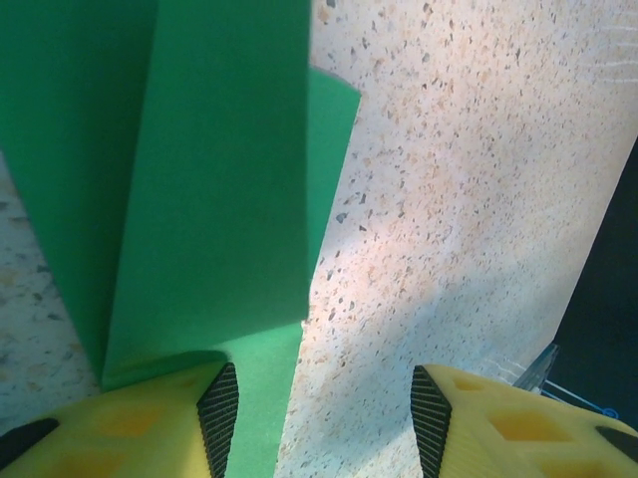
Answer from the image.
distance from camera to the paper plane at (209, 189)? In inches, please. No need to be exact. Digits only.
3
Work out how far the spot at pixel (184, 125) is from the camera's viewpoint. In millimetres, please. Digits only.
71
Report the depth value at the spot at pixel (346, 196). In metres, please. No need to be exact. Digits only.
0.11
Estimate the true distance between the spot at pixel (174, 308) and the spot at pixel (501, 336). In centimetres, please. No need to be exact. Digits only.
29
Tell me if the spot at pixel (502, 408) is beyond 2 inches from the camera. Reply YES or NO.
YES
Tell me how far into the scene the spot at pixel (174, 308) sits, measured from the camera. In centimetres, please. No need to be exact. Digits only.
8
